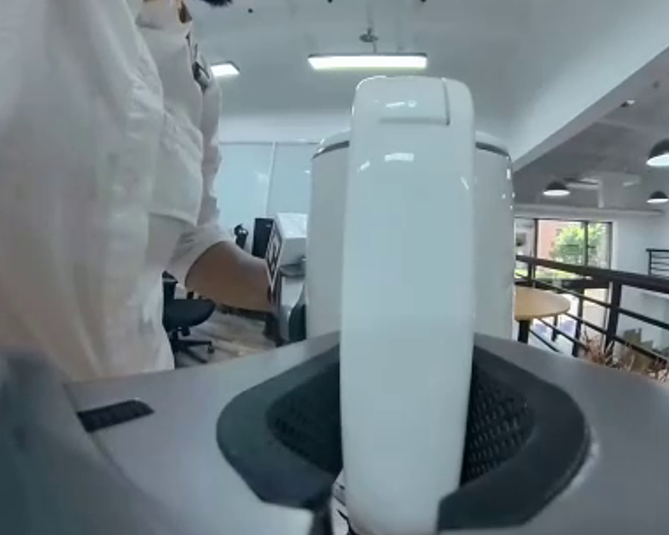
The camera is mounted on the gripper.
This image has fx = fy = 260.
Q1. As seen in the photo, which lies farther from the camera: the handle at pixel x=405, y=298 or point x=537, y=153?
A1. Looks like point x=537, y=153.

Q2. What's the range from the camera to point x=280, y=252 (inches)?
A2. That's 11.1 in.

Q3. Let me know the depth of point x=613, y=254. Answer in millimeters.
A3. 4205 mm, roughly.

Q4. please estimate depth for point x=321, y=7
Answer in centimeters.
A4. Somewhere near 241.6 cm.

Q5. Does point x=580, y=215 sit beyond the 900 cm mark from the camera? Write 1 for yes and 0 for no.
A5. 0

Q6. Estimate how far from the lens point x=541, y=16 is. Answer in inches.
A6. The camera is 57.3 in from point x=541, y=16.

